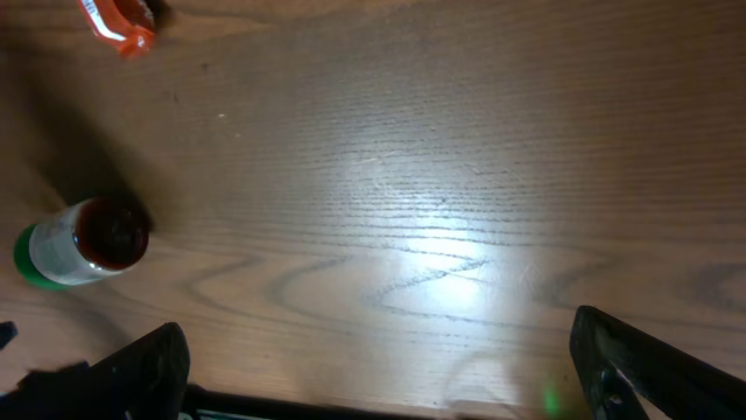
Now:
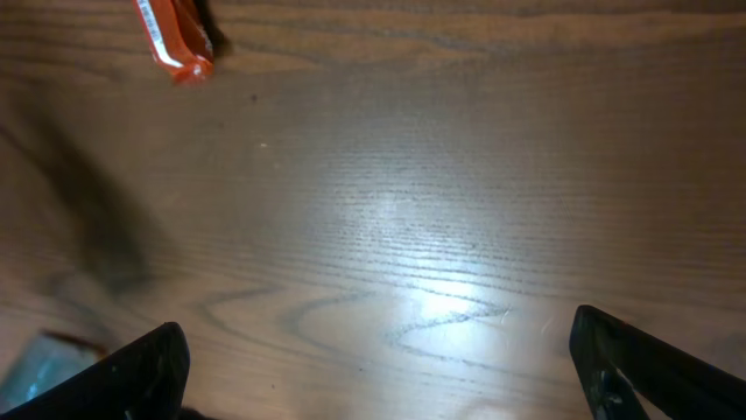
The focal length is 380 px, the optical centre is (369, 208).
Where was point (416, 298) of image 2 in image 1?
[393, 258]
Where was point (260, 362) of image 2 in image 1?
[251, 334]
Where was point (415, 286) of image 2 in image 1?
[390, 246]
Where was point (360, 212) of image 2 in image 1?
[327, 176]
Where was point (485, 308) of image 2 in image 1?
[462, 262]
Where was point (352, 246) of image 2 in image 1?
[323, 212]
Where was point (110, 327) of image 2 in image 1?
[103, 313]
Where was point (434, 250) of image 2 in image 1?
[404, 208]
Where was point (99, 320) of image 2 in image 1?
[92, 307]
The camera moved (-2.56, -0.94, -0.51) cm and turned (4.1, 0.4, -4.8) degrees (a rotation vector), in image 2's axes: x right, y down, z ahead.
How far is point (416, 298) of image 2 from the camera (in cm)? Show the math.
Same point in image 1: (393, 258)
Lens distortion: small
Corrected for the turn = (393, 258) rotated by (-4.1, -0.4, 4.8) degrees = (385, 288)
Shift in x = 385 - 416 = -31 px
Pixels from centre = 385 - 369 = 16 px
Depth = (focal length * move right - pixels from centre * move ahead) / shift = (380 * (-2.56) - 16 * (-0.51)) / (-31) = (-972.8 - (-8.16)) / (-31) = -964.64 / (-31) = 31.1 cm
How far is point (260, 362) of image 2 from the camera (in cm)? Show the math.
Same point in image 1: (251, 334)
Lens distortion: small
Corrected for the turn = (251, 334) rotated by (-4.1, -0.4, 4.8) degrees = (233, 354)
Shift in x = 233 - 260 = -27 px
Pixels from centre = 233 - 369 = -136 px
Depth = (focal length * move right - pixels from centre * move ahead) / shift = (380 * (-2.56) - (-136) * (-0.51)) / (-27) = (-972.8 - 69.36) / (-27) = -1042.16 / (-27) = 38.6 cm
